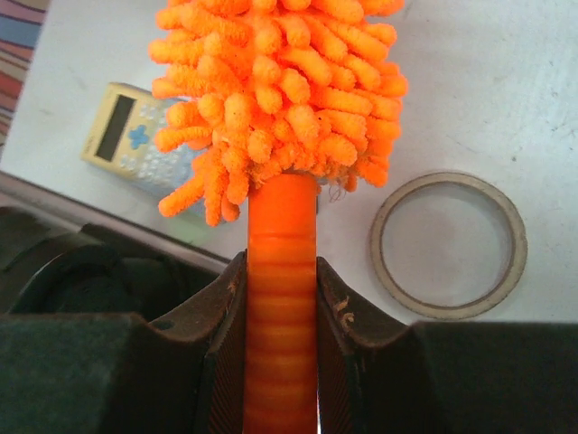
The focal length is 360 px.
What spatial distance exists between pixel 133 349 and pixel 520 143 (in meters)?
0.26

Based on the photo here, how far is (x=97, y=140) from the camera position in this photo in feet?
1.05

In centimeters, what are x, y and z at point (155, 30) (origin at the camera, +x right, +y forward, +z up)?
(-12.4, 33.2, 17.8)

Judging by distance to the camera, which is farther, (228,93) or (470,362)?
(228,93)

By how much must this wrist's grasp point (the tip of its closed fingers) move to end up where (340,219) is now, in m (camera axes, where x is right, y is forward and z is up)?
(0.039, 0.107, 0.019)

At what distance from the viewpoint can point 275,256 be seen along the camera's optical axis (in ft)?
0.38

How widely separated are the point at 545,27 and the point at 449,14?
59 mm

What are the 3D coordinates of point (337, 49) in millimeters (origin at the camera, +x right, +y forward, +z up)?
(16, 114, 55)

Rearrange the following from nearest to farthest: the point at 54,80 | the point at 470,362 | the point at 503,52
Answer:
the point at 470,362 → the point at 503,52 → the point at 54,80

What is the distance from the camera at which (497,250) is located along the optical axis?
0.22 m

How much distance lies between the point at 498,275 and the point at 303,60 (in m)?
0.18

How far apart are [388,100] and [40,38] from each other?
1.420 ft

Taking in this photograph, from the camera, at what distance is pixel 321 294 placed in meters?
0.10

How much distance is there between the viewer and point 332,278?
0.12 meters

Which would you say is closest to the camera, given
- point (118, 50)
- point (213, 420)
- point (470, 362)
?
point (470, 362)

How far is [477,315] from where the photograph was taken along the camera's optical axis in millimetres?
215

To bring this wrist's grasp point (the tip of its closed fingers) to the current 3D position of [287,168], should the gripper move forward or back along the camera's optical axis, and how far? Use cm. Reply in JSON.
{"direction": "back", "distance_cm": 3.1}

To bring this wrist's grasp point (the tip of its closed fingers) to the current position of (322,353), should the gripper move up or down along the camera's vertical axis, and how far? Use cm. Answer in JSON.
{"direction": "down", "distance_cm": 1.8}

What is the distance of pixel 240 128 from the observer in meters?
0.11

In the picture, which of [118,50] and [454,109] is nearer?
[454,109]

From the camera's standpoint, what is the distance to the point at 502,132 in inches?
9.00

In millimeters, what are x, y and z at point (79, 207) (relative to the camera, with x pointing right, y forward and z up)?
(-199, 339, 13)

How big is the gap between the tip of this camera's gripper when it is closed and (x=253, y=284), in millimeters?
36

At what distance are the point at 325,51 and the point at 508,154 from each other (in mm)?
170

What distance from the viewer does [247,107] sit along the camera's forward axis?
0.351ft

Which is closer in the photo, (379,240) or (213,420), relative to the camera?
(213,420)

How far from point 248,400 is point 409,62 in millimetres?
242
